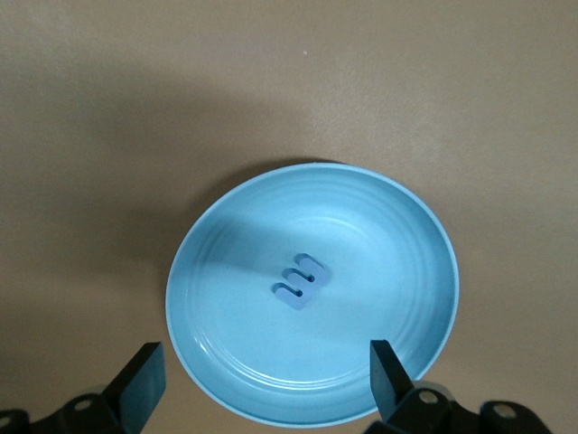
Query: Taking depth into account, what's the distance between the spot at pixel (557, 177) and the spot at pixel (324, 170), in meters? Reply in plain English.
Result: Somewhere around 0.173 metres.
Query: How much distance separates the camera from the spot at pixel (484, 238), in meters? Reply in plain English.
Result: It's about 0.255 metres away.
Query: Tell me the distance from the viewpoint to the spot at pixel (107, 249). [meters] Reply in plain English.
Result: Roughly 0.237 metres.
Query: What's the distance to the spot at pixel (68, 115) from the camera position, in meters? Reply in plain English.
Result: Roughly 0.213 metres from the viewpoint.
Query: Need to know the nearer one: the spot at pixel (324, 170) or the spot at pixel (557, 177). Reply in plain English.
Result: Looks like the spot at pixel (324, 170).
